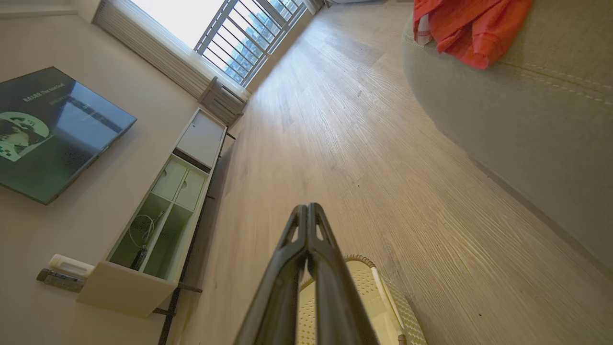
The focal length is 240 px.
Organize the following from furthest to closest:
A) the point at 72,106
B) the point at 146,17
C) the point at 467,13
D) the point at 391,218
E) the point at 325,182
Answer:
the point at 146,17 > the point at 72,106 > the point at 325,182 > the point at 391,218 > the point at 467,13

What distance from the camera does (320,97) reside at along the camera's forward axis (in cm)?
152.6

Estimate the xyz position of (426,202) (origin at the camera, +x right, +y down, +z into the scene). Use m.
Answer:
(0.301, 0.073, 0.591)

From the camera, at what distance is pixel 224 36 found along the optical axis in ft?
12.09

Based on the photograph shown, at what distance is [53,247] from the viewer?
1241 mm

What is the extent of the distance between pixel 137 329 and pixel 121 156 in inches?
53.55

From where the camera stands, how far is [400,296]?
43.1 cm

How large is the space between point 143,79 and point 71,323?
2.88 meters

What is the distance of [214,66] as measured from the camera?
3.82m

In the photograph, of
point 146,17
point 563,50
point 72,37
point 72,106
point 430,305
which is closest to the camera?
point 563,50

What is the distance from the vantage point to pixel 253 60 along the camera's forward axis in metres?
3.90

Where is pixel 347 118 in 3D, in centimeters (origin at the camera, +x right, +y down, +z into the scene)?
(19.8, -25.9, 112.1)

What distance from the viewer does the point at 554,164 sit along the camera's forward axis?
8.55 inches

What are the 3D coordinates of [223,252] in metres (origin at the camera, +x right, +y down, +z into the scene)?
(-0.481, 0.465, 1.388)

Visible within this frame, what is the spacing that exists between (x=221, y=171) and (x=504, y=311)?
8.202ft

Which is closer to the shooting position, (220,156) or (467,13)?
(467,13)

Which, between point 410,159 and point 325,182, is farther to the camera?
point 325,182

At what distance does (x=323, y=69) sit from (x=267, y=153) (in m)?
0.76

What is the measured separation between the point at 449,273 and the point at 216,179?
7.731ft

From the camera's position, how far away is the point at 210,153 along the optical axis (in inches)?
86.66

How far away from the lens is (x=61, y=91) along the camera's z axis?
72.47 inches

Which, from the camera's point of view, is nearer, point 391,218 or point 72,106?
point 391,218

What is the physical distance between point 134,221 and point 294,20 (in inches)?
136.91
